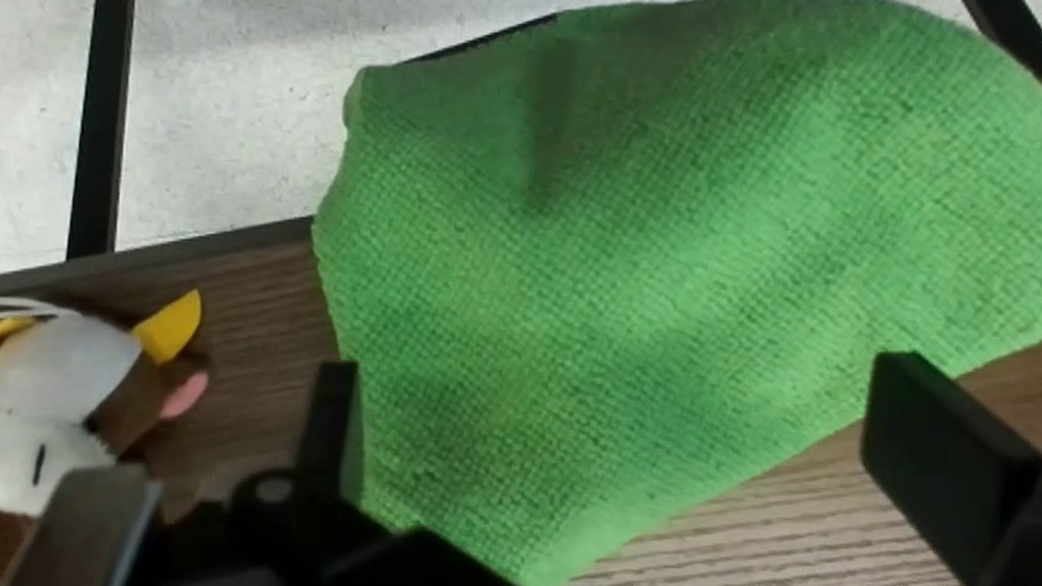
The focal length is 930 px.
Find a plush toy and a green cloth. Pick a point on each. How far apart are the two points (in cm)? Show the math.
Plush toy: pixel (78, 382), depth ≈ 20.2 cm
Green cloth: pixel (683, 201), depth ≈ 17.8 cm
Difference in the image plane ≈ 13.0 cm
Depth difference = 20.2 − 17.8 = 2.4 cm
Total distance = √(difference in the image plane² + depth difference²) = √(13.0² + 2.4²) = 13.2 cm
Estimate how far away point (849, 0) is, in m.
0.189
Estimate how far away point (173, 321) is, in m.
0.221
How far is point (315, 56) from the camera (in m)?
0.957
